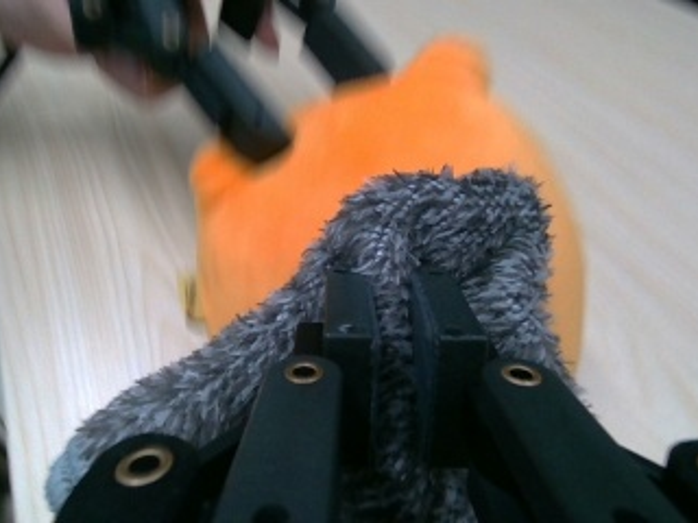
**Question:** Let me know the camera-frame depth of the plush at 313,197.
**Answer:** 5.5in.

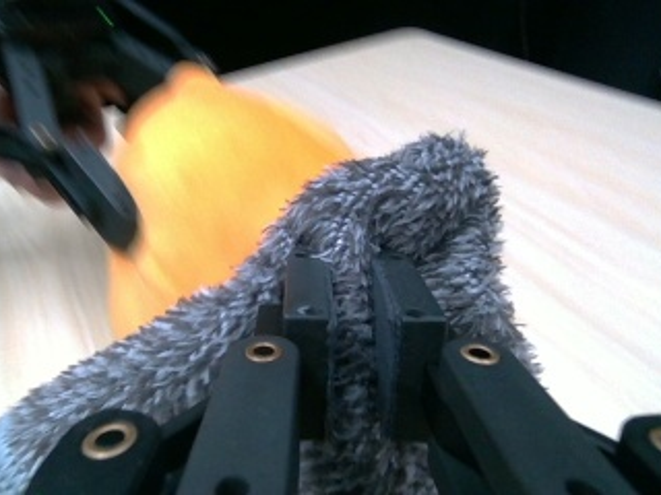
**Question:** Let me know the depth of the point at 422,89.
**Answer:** 19.5in.

